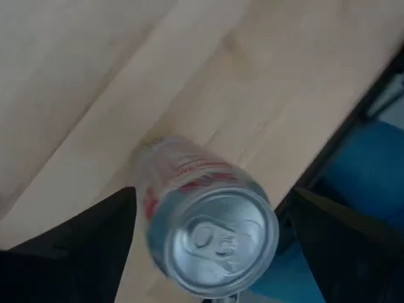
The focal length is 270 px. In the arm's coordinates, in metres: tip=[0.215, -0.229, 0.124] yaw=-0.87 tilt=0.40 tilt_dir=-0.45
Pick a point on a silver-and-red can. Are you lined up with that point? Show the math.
Silver-and-red can: at (209, 227)
Going straight down, the gripper lands at: (208, 193)
Offset right in the image: about 0.000 m
Offset up in the image: about -0.016 m
Image right, in the arm's axes = (cos(yaw), sin(yaw)) = (cos(-0.87), sin(-0.87)) = (0.645, -0.764)
Image up, in the arm's axes = (-sin(yaw), cos(yaw)) = (0.764, 0.645)
Move = offset right * image right + offset up * image up = 0.000 * (0.645, -0.764) + (-0.016) * (0.764, 0.645) = (-0.012, -0.010) m
New position = tip + move = (0.215, -0.229) + (-0.012, -0.010) = (0.203, -0.239) m
Distance to move = sqrt((-0.012)^2 + (-0.010)^2) = 0.016 m
Lined up (within 0.02 m)? 0.016 < 0.02, so yes
